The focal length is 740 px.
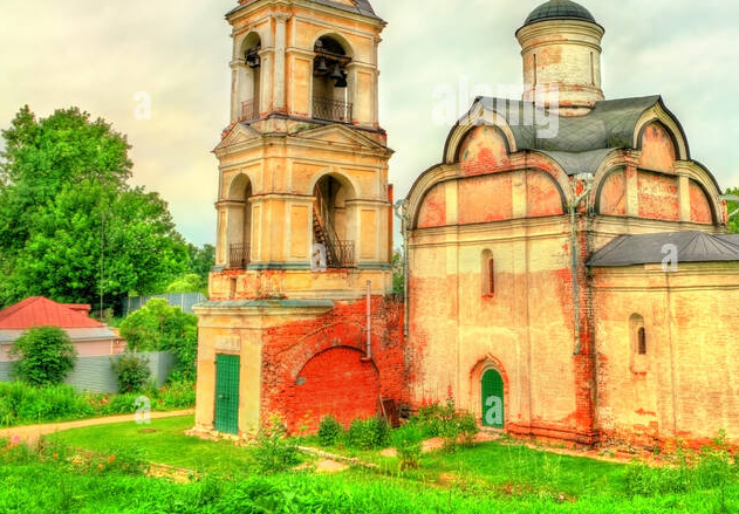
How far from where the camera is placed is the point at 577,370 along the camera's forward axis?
15.4 m

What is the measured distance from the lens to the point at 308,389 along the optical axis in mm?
17889

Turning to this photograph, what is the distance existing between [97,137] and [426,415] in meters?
24.4

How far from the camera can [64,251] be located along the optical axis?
3311 cm

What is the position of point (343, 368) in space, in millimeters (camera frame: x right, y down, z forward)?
(-518, 2604, 18541)

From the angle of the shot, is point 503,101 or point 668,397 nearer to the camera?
point 668,397

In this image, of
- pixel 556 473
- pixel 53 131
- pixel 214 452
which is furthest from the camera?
pixel 53 131

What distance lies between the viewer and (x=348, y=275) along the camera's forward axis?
1906 cm

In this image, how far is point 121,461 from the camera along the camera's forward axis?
15427mm

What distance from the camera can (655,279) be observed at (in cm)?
1411

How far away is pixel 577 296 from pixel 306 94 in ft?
27.4

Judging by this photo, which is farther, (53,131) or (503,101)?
(53,131)

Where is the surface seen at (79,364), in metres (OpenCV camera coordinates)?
(-8.87, 3.20, 25.63)

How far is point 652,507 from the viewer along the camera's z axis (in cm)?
887

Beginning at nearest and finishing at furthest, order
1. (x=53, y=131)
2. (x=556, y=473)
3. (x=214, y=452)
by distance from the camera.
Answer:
(x=556, y=473) < (x=214, y=452) < (x=53, y=131)

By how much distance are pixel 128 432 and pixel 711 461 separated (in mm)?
14421

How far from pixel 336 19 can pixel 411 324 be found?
8.11m

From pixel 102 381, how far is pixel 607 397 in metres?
17.1

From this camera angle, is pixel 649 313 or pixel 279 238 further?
pixel 279 238

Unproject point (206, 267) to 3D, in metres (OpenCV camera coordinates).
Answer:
(-16.03, 0.71, 79.48)

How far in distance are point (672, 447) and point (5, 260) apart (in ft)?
98.6

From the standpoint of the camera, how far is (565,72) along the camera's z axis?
769 inches

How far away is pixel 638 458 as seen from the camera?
14.2 meters
